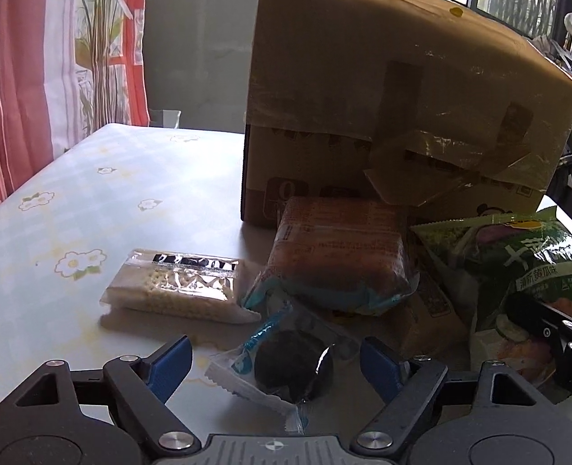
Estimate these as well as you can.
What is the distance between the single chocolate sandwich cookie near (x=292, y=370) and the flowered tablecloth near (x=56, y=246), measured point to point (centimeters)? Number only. 23.7
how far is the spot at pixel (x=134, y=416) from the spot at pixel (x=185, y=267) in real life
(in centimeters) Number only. 16.5
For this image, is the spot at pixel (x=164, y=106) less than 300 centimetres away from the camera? yep
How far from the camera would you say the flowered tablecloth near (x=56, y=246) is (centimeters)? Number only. 25.2
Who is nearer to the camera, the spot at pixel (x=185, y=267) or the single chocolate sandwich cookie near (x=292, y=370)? single chocolate sandwich cookie near (x=292, y=370)
